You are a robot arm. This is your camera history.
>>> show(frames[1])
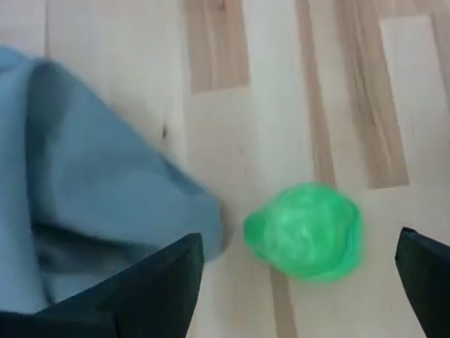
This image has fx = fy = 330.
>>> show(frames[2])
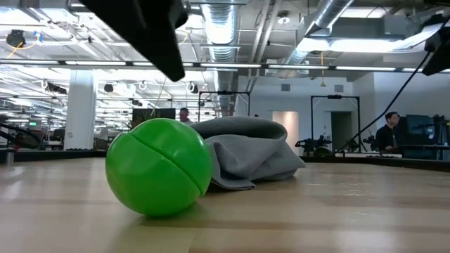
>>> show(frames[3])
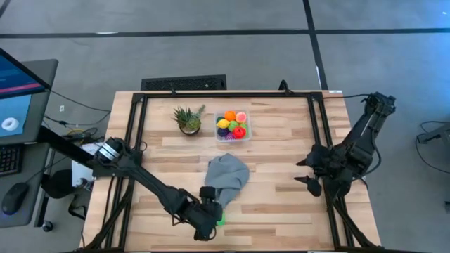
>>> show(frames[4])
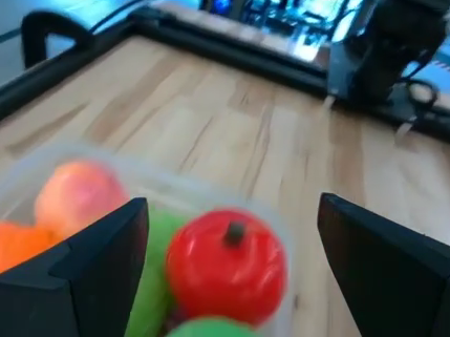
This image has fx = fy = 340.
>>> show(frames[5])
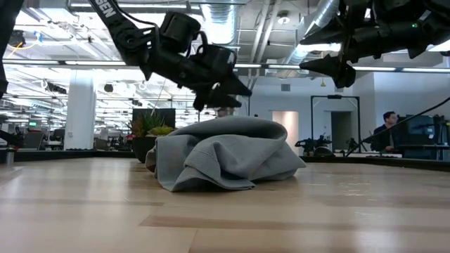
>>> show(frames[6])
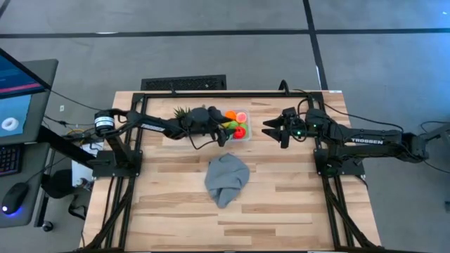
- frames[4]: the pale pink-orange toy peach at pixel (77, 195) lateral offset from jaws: left by 0.08 meters
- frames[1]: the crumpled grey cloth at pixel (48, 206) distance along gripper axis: 0.04 meters
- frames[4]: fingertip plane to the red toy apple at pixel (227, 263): 0.02 meters
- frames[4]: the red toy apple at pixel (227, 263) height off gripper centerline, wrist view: down by 0.04 meters
